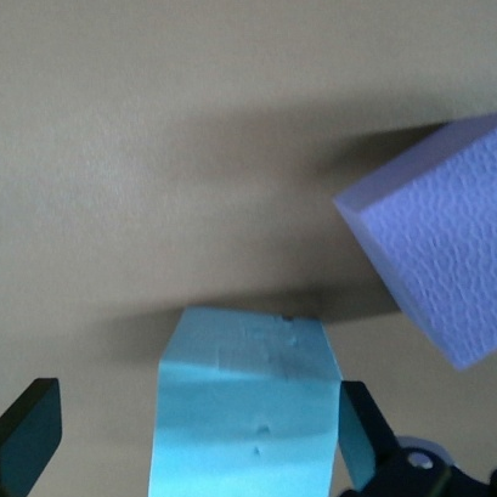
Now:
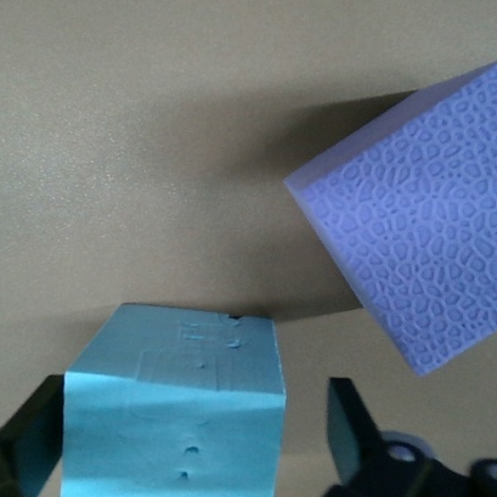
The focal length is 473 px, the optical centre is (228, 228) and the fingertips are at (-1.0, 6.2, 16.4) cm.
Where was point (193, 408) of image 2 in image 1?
[266, 393]
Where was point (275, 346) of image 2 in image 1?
[327, 344]
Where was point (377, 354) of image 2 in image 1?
[415, 351]
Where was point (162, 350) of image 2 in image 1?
[233, 346]
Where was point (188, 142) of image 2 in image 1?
[232, 154]
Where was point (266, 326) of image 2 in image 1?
[316, 326]
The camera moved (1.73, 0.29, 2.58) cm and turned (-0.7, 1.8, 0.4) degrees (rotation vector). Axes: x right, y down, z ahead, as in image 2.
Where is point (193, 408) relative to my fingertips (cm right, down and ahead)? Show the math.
In image 1: (266, 393)
Lens distortion: small
With the camera's turn undone = (266, 393) rotated by (0.7, -1.8, -0.4) degrees = (252, 386)
Disparity in x = 252 - 193 = 59 px
Pixels from centre = 252 - 228 = 24 px
Depth = (focal length * move right - pixels from centre * move ahead) / disparity = (473 * 1.73 - 24 * 2.58) / 59 = (818.29 - 61.92) / 59 = 756.37 / 59 = 12.8 cm
Right of the camera = (x - centre x) * depth / focal length = (193 - 228) * 12.8 / 473 = -0.9 cm
Down from the camera = (y - centre y) * depth / focal length = (408 - 228) * 12.8 / 473 = 4.9 cm
From the fingertips = (right, down, depth) - fingertips = (-0.9, 4.9, 12.8) - (-1.0, 6.2, 16.4) = (0.1, -1.3, -3.6) cm
Between the fingers? maybe
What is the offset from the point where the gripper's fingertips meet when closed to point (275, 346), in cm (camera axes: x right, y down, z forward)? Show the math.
In image 1: (327, 344)
Lens distortion: small
With the camera's turn undone = (327, 344) rotated by (0.7, -1.8, -0.4) degrees = (312, 337)
Disparity in x = 312 - 275 = 37 px
Pixels from centre = 312 - 228 = 84 px
Depth = (focal length * move right - pixels from centre * move ahead) / disparity = (473 * 1.73 - 84 * 2.58) / 37 = (818.29 - 216.72) / 37 = 601.57 / 37 = 16.3 cm
Right of the camera = (x - centre x) * depth / focal length = (275 - 228) * 16.3 / 473 = 1.6 cm
Down from the camera = (y - centre y) * depth / focal length = (346 - 228) * 16.3 / 473 = 4.1 cm
From the fingertips = (right, down, depth) - fingertips = (1.6, 4.1, 16.3) - (-1.0, 6.2, 16.4) = (2.6, -2.1, -0.1) cm
Between the fingers? no
